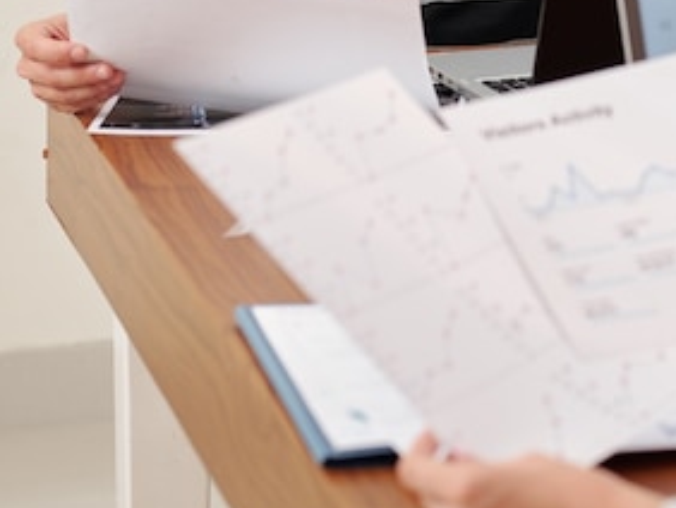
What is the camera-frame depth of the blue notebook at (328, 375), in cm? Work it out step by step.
Edges: (269, 305), (382, 462)
Real span parallel to the image plane ≈ 9.1 cm
Span in the image = sqrt((382 - 269)^2 + (462 - 305)^2) = 193 px
Focal length ≈ 3150 px
Distance from the camera = focal length * real span / span in the image = 3150 * 9.1 / 193 = 148.5 cm
